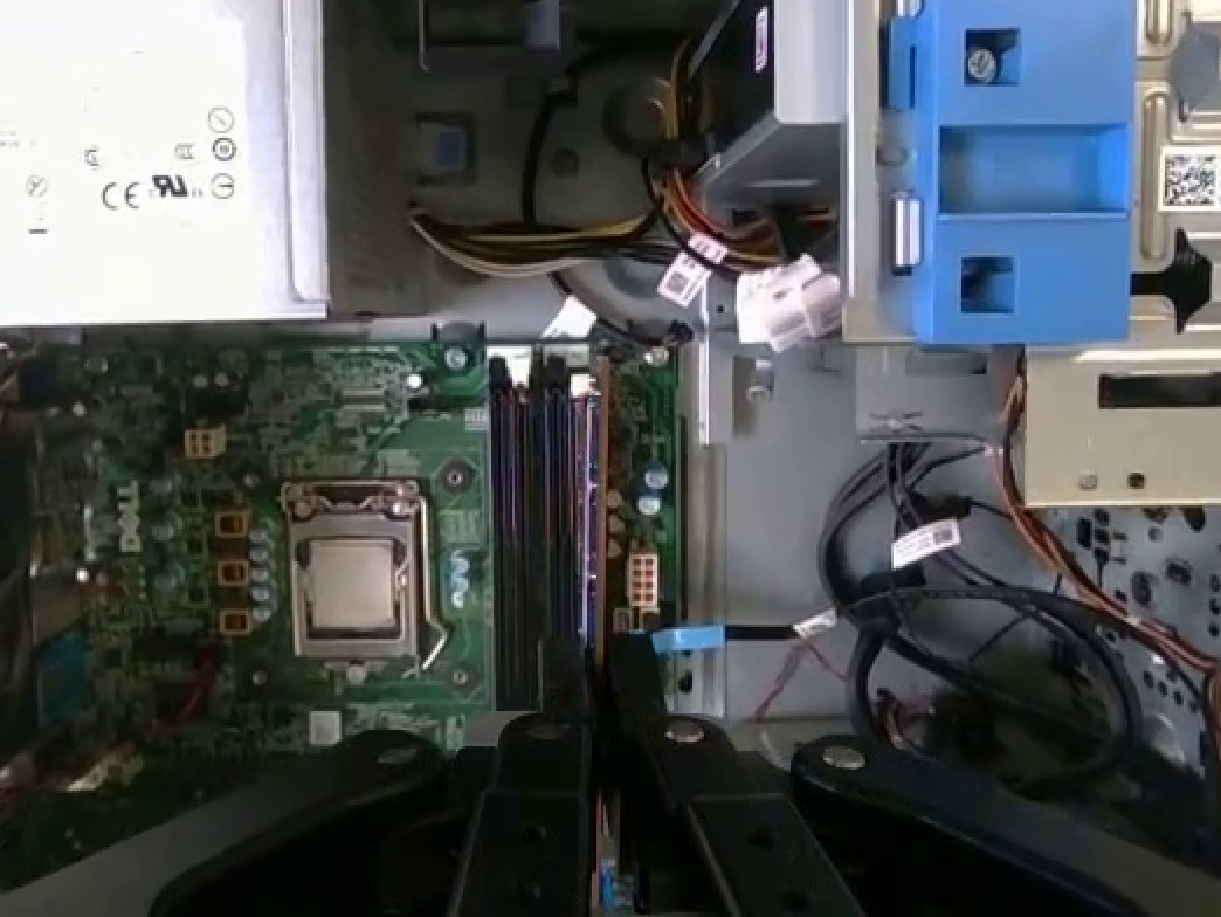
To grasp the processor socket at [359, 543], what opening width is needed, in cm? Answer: Looks like 4.9cm.
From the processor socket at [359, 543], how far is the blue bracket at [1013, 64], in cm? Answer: They're about 25.2cm apart.
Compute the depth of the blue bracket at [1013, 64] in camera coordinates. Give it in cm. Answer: Close to 17.6cm.
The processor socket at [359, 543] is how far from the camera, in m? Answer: Approximately 0.337m.
